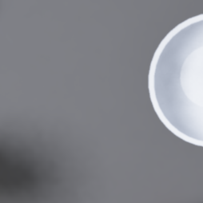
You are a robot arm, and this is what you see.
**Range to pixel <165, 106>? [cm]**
The camera is 29.0 centimeters from pixel <165, 106>.

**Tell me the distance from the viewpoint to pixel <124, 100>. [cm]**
It's roughly 31.6 centimeters from the lens.

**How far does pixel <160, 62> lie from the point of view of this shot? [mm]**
Around 285 millimeters.

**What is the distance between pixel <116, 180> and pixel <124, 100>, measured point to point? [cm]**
roughly 6.2 centimeters

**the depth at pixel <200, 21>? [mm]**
Pixel <200, 21> sits about 270 millimeters away.

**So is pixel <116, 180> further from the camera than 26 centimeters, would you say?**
Yes

